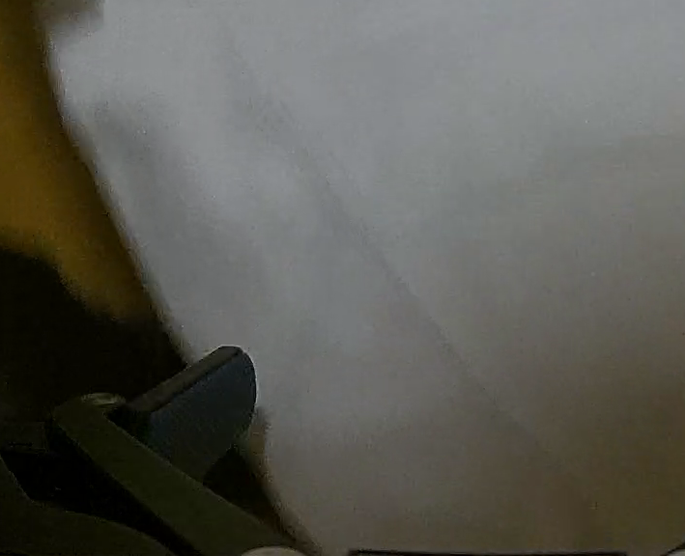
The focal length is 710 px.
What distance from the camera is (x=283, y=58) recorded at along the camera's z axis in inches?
7.34

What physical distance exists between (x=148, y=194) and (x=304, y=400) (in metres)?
0.066

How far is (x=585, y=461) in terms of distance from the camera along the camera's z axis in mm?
142

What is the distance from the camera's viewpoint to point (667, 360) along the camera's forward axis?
14.6cm

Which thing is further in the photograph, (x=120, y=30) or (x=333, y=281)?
(x=120, y=30)

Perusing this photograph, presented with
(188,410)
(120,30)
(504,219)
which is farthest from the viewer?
(120,30)

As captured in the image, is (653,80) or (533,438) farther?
(653,80)

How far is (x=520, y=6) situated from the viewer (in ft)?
0.599

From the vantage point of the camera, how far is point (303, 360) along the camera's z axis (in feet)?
0.522

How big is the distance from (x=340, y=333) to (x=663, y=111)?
0.322 feet

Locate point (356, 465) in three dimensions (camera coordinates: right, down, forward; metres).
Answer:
(0.002, 0.040, 0.150)

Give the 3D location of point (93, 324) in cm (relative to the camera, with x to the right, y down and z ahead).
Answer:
(-6.2, 1.2, 16.9)

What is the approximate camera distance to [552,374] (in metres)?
0.150

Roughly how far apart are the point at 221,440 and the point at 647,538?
0.290 ft

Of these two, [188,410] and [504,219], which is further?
[504,219]

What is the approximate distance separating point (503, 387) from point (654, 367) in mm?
34

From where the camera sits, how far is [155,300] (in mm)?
170

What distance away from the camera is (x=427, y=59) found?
7.11 inches

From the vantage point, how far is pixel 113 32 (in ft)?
0.652

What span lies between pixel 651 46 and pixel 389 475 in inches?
5.09

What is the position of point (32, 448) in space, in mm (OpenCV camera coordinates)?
(-43, 24, 89)

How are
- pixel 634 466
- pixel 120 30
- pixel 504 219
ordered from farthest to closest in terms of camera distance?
pixel 120 30
pixel 504 219
pixel 634 466

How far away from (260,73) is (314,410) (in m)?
0.089
